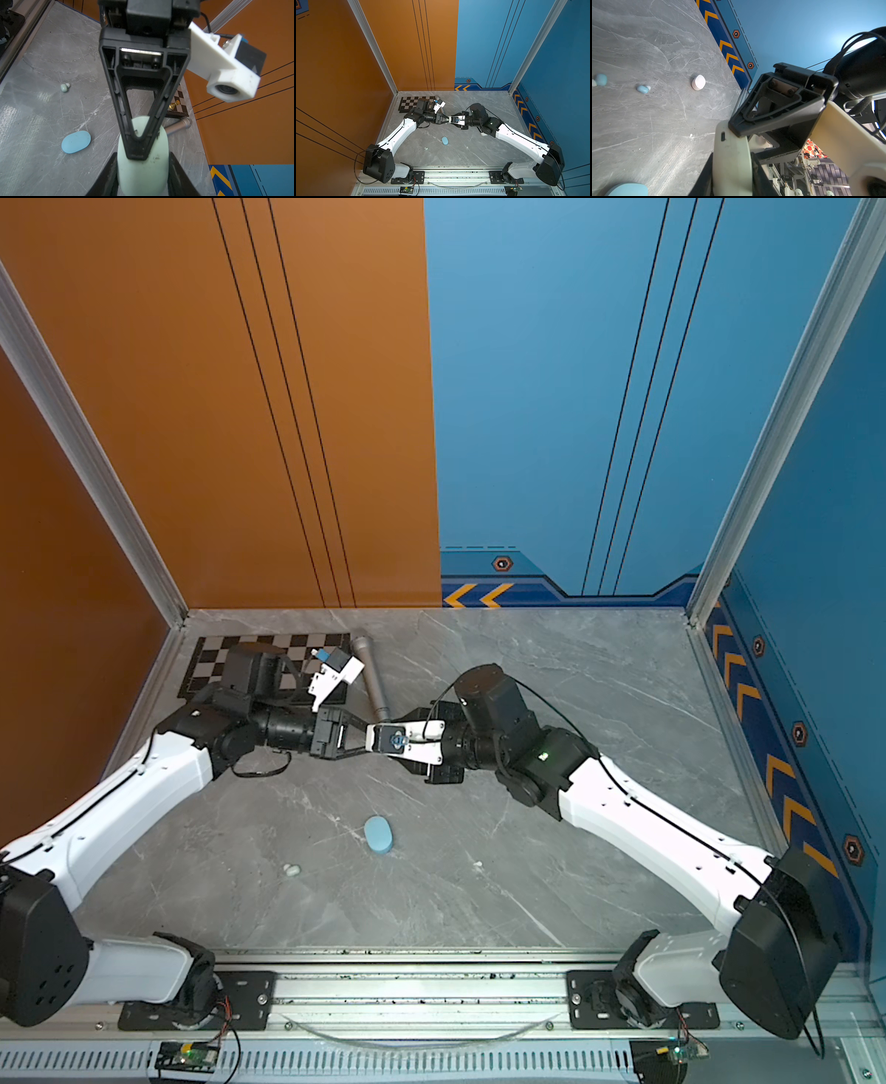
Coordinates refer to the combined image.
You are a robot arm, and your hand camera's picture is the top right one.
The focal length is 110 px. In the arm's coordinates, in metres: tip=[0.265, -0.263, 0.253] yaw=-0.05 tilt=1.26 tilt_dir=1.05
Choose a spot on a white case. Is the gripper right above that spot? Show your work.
White case: pixel (698, 82)
Going straight down, the gripper lands at: (628, 165)
Offset right in the image ≈ 0.103 m
Offset up in the image ≈ 0.238 m
Image right, in the arm's axes = (cos(yaw), sin(yaw)) = (cos(-0.05), sin(-0.05)) = (0.999, -0.050)
Image up, in the arm's axes = (-sin(yaw), cos(yaw)) = (0.050, 0.999)
Move = offset right * image right + offset up * image up = 0.103 * (0.999, -0.050) + 0.238 * (0.050, 0.999) = (0.115, 0.233) m
New position = tip + move = (0.265, -0.263) + (0.115, 0.233) = (0.380, -0.030) m
Length of the move = sqrt(0.115^2 + 0.233^2) = 0.260 m
Lined up (within 0.02 m)? 0.260 >= 0.02, so no
